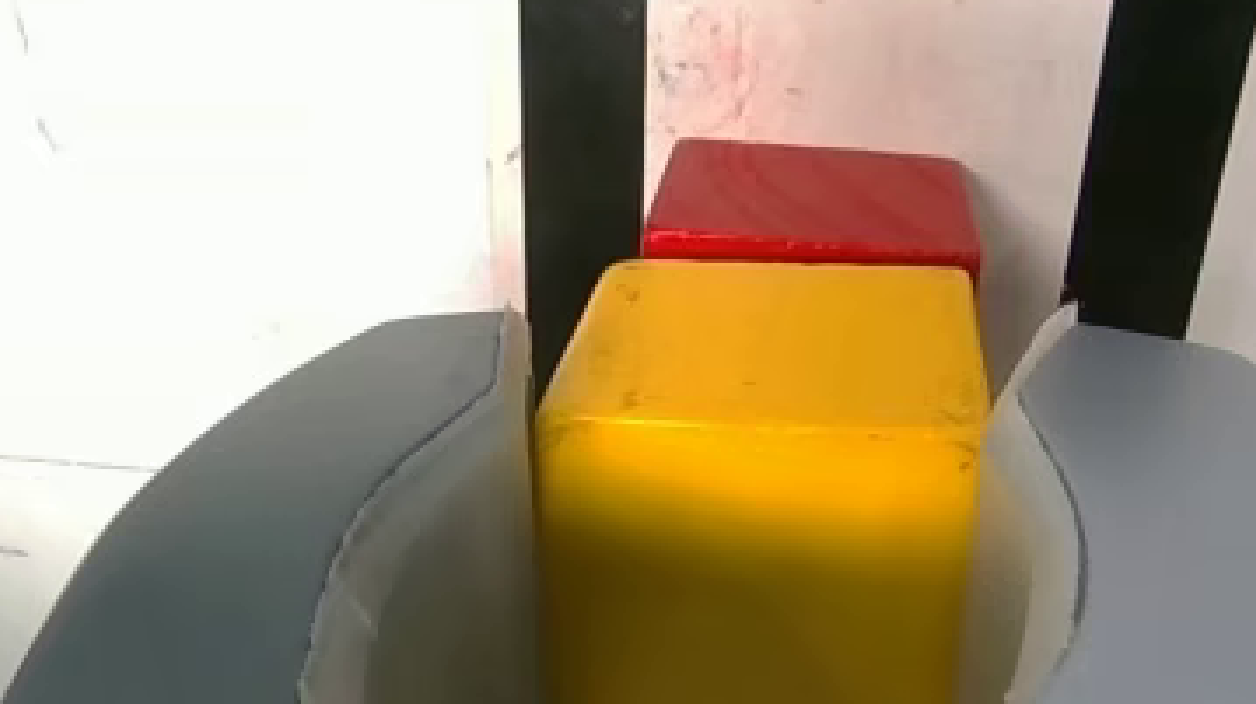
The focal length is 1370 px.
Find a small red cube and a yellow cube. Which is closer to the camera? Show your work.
Small red cube: at (729, 197), depth ≈ 17.5 cm
Yellow cube: at (760, 432), depth ≈ 11.5 cm
Comparison: 11.5 < 17.5
Closer to the camera: yellow cube
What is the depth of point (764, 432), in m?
0.115
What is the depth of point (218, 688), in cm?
8.0
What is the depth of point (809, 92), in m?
0.192
